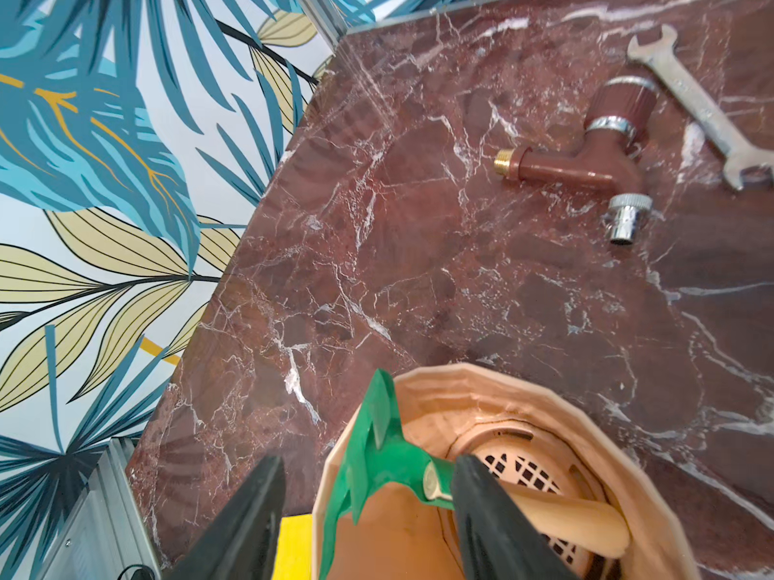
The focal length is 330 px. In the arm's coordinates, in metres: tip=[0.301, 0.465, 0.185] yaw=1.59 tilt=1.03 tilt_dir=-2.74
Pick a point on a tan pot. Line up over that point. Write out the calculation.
Tan pot: at (518, 431)
Going straight down, the gripper lands at: (447, 466)
Error right in the picture ≈ 0.020 m
Error up in the picture ≈ 0.018 m
Picture right, in the arm's axes = (cos(yaw), sin(yaw)) = (cos(1.59), sin(1.59)) = (-0.019, 1.000)
Picture up, in the arm's axes = (-sin(yaw), cos(yaw)) = (-1.000, -0.019)
Move = error right × picture right + error up × picture up = 0.020 × (-0.019, 1.000) + 0.018 × (-1.000, -0.019) = (-0.018, 0.020) m
Goal = tip + move = (0.301, 0.465) + (-0.018, 0.020) = (0.283, 0.485) m
Distance to move = √((-0.018)² + 0.020²) = 0.027 m
Lined up to begin with (within 0.02 m)? 0.027 ≥ 0.02, so no
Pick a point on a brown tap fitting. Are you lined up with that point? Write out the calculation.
Brown tap fitting: at (599, 167)
Going straight down, the gripper lands at: (447, 466)
Error right in the picture ≈ 0.103 m
Error up in the picture ≈ 0.175 m
Picture right, in the arm's axes = (cos(yaw), sin(yaw)) = (cos(1.59), sin(1.59)) = (-0.019, 1.000)
Picture up, in the arm's axes = (-sin(yaw), cos(yaw)) = (-1.000, -0.019)
Move = error right × picture right + error up × picture up = 0.103 × (-0.019, 1.000) + 0.175 × (-1.000, -0.019) = (-0.177, 0.100) m
Goal = tip + move = (0.301, 0.465) + (-0.177, 0.100) = (0.124, 0.565) m
Distance to move = √((-0.177)² + 0.100²) = 0.203 m
Lined up (within 0.02 m)? 0.203 ≥ 0.02, so no
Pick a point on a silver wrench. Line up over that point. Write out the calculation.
Silver wrench: at (744, 155)
Going straight down, the gripper lands at: (447, 466)
Error right in the picture ≈ 0.175 m
Error up in the picture ≈ 0.161 m
Picture right, in the arm's axes = (cos(yaw), sin(yaw)) = (cos(1.59), sin(1.59)) = (-0.019, 1.000)
Picture up, in the arm's axes = (-sin(yaw), cos(yaw)) = (-1.000, -0.019)
Move = error right × picture right + error up × picture up = 0.175 × (-0.019, 1.000) + 0.161 × (-1.000, -0.019) = (-0.164, 0.172) m
Goal = tip + move = (0.301, 0.465) + (-0.164, 0.172) = (0.137, 0.637) m
Distance to move = √((-0.164)² + 0.172²) = 0.238 m
Lined up to begin with (within 0.02 m)? 0.238 ≥ 0.02, so no
